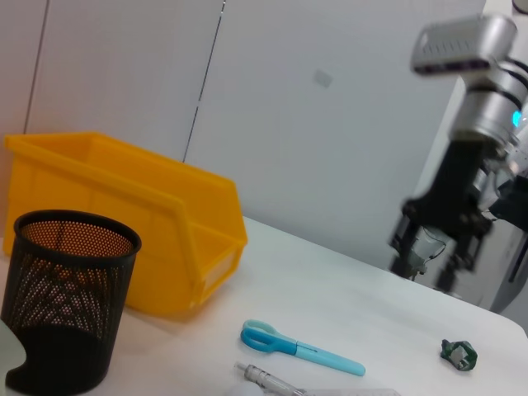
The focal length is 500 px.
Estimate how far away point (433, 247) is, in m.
1.920
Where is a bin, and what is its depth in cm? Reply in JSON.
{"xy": [182, 208], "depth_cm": 42.5}
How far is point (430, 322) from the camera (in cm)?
64.9
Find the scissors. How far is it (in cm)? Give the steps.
Location: (259, 334)
Endpoints: (242, 330), (365, 371)
Span in the image = √((365 - 242)² + (371 - 330)²) = 130 px
True span ≈ 12.2 cm
Depth = focal length · true span / span in the image = 500 · 12.2 / 130 = 46.9 cm
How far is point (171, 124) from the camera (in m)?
0.816
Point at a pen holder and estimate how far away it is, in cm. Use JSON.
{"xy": [72, 257], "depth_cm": 30.9}
